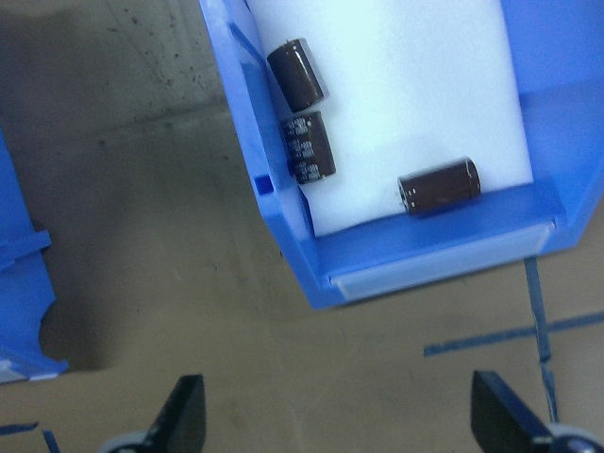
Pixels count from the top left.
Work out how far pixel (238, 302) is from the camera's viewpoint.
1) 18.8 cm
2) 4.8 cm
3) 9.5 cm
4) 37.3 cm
4) 37.3 cm
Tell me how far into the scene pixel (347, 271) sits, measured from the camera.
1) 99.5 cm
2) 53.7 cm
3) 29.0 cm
3) 29.0 cm
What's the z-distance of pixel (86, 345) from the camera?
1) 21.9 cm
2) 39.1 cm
2) 39.1 cm
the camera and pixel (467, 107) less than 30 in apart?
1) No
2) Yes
2) Yes
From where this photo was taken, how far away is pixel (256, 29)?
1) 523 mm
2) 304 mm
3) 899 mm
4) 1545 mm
2) 304 mm
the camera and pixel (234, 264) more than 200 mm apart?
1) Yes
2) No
1) Yes
